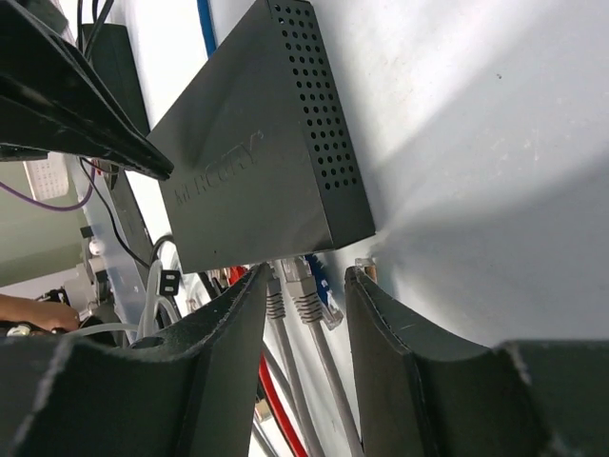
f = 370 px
**Question:** Given the surface at (309, 271) and the worktop seen at (476, 114), return the one closer to the camera.
A: the surface at (309, 271) B: the worktop seen at (476, 114)
**Answer:** B

**Question:** How much distance separates the camera from the surface at (504, 59)?
A: 31.6 inches B: 7.9 inches C: 4.0 inches D: 15.8 inches
**Answer:** C

**Question:** Does the surface at (34, 247) or the surface at (175, 160) sit farther from the camera?
A: the surface at (175, 160) B: the surface at (34, 247)
**Answer:** B

**Question:** Looking at this photo, what's the depth of the surface at (490, 19)?
A: 1.6 inches B: 4.0 inches C: 1.0 inches D: 2.5 inches
**Answer:** B

**Question:** What's the depth to the surface at (31, 83)?
A: 5.3 inches B: 2.7 inches
**Answer:** A

**Question:** Estimate the real-world distance between the worktop seen at (476, 114) and the surface at (490, 19).
A: 1.0 inches B: 2.1 inches
**Answer:** A

